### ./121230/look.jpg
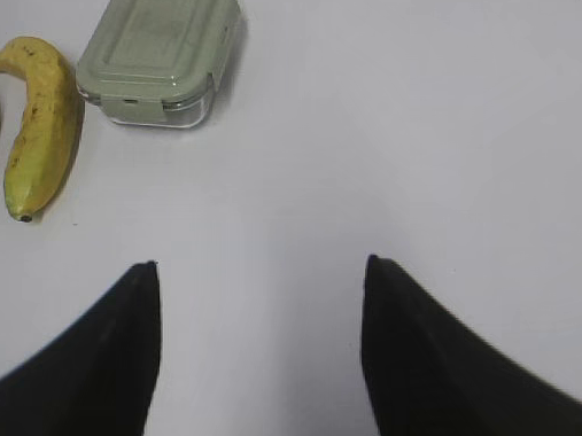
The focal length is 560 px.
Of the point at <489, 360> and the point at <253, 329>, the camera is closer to the point at <489, 360>.
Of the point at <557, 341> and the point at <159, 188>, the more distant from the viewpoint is the point at <159, 188>.
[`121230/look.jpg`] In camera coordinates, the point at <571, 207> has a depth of fifteen inches.
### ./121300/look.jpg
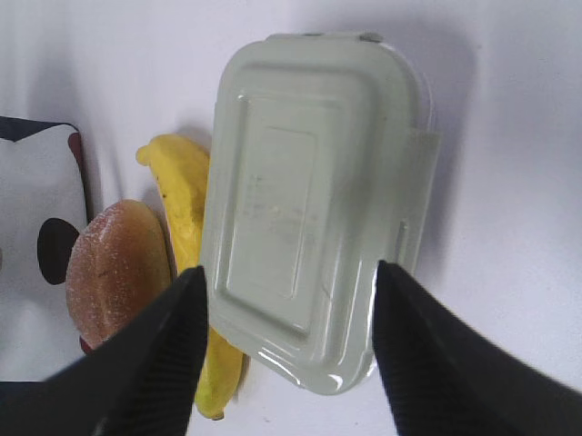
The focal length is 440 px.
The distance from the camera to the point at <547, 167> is seven inches.
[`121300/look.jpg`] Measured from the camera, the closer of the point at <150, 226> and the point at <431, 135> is the point at <431, 135>.
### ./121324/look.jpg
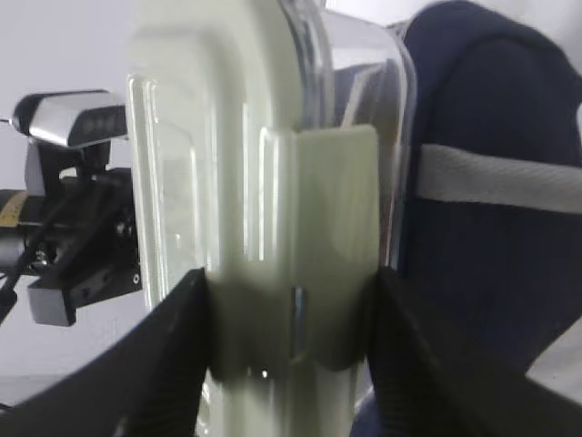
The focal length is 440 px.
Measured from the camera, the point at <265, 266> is four inches away.
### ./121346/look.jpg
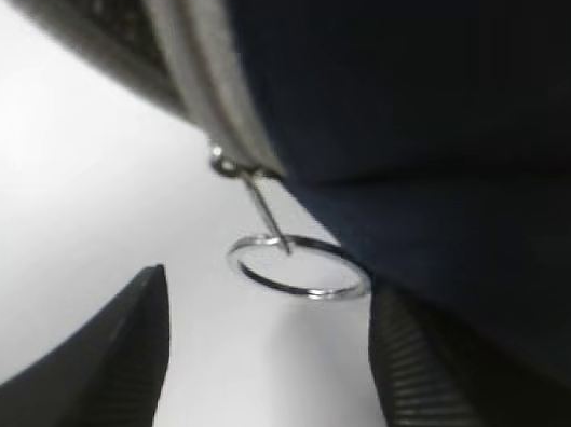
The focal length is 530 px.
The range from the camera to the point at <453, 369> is three inches.
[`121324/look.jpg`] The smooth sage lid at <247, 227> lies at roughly four inches from the camera.
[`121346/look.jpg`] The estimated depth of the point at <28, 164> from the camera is ten inches.
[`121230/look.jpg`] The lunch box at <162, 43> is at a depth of sixteen inches.
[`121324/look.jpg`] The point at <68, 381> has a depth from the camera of three inches.
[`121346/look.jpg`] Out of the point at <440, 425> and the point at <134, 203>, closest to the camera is the point at <440, 425>.
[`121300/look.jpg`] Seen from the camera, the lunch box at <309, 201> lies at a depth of seven inches.
